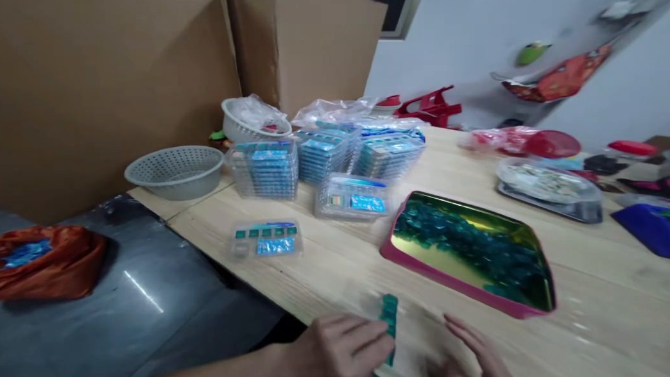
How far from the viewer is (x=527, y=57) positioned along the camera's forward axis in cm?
146.3

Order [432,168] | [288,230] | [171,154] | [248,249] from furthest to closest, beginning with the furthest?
[432,168], [171,154], [288,230], [248,249]

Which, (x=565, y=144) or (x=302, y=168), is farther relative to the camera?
(x=565, y=144)

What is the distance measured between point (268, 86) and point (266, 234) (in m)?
0.625

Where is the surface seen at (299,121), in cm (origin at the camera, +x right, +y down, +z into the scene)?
(-13.5, -33.6, 72.2)

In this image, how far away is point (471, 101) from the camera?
198.5cm

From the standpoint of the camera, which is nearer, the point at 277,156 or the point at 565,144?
the point at 277,156

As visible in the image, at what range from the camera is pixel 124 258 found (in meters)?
0.967

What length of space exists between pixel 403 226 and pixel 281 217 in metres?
0.284

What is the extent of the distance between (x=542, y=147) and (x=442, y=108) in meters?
0.867

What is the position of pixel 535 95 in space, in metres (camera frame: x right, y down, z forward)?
(1.271, -0.813, 1.529)

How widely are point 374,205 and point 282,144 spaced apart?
27.5cm

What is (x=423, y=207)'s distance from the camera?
0.570m

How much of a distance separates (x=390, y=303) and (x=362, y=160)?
39.3 centimetres

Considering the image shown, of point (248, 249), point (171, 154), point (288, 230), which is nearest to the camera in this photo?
point (248, 249)

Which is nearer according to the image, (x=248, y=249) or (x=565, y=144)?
(x=248, y=249)

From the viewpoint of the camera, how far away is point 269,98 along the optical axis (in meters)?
0.651

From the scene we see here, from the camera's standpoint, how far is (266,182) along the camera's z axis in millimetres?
468

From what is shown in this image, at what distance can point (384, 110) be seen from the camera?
1.054m

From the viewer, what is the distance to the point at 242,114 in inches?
19.00

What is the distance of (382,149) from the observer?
526mm

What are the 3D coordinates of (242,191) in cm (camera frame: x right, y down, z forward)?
(-25.0, 1.2, 50.2)

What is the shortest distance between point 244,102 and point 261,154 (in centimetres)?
24.6
